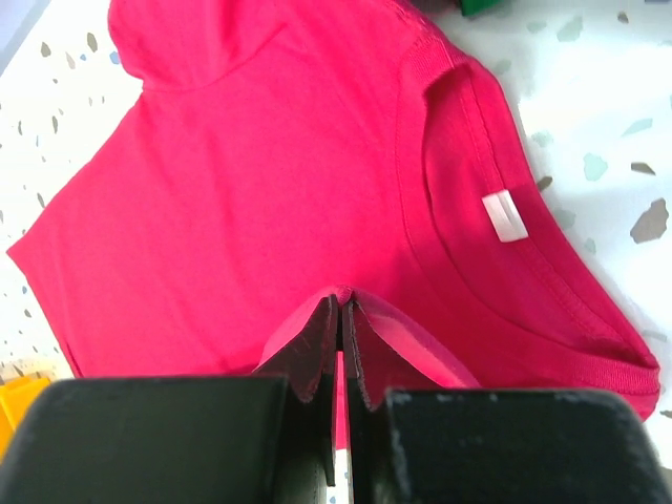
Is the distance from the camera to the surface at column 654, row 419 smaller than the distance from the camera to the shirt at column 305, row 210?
yes
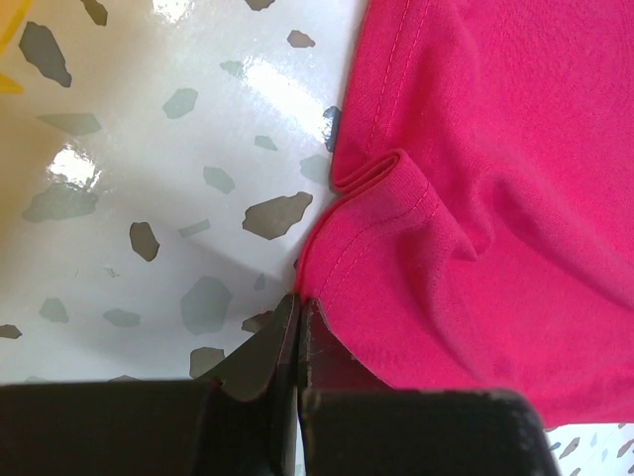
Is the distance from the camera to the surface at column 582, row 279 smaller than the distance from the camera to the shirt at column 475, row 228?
no
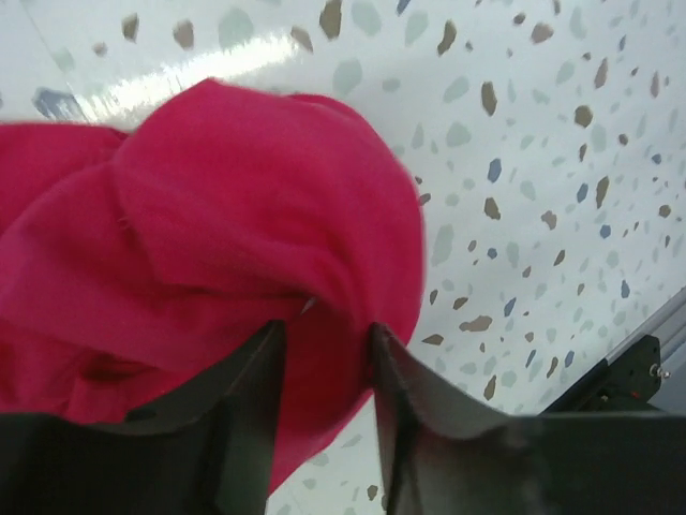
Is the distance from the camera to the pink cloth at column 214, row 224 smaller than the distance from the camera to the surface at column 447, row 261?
yes
